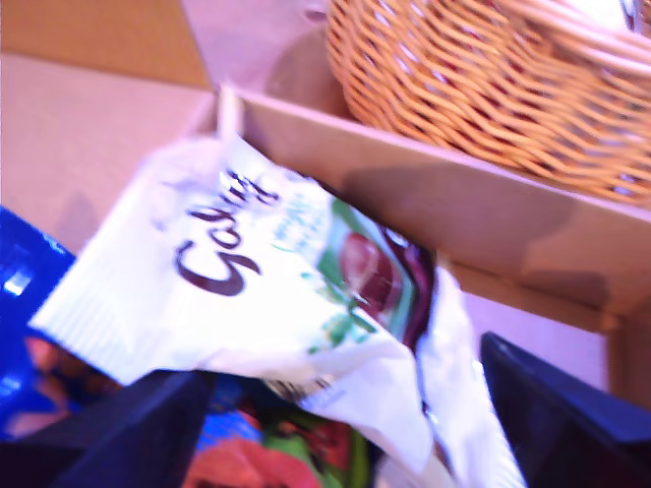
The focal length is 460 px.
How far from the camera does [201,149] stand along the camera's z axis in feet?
0.53

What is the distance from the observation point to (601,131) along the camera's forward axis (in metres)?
0.17

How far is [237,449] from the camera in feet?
0.47

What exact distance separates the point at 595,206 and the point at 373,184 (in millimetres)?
85

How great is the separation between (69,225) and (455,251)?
0.584 feet

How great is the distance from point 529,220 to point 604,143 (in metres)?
0.04

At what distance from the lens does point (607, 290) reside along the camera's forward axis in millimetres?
215

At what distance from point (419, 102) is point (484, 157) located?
1.40 inches

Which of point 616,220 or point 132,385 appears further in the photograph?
point 616,220

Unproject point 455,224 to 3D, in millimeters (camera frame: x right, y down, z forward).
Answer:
(54, -11, 204)

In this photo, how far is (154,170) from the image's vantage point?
0.15 meters

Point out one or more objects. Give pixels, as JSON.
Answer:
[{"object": "galaxy bag", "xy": [275, 295]}]

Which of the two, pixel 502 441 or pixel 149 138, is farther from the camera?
pixel 149 138

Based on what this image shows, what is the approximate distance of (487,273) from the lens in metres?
0.23

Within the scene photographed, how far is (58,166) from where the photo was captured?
22.3cm

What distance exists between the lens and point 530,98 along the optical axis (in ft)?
0.54

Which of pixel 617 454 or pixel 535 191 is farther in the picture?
pixel 535 191

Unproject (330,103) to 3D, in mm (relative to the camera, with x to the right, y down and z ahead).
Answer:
(-1, -88, 275)
